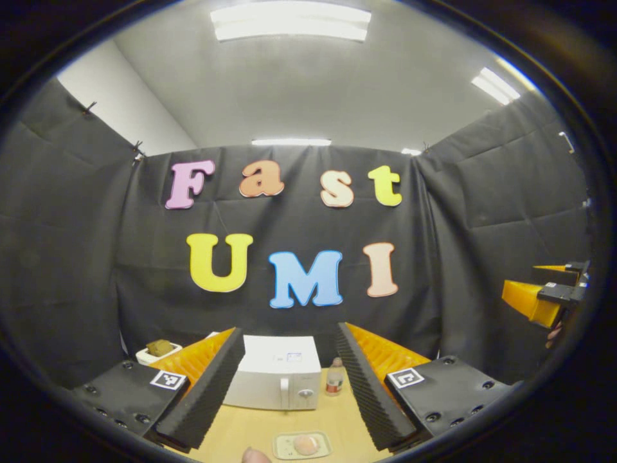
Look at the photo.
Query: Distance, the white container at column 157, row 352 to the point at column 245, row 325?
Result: 48.3 cm
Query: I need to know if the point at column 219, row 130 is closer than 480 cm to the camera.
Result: yes
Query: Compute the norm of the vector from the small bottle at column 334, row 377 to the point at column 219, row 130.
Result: 316.8 cm
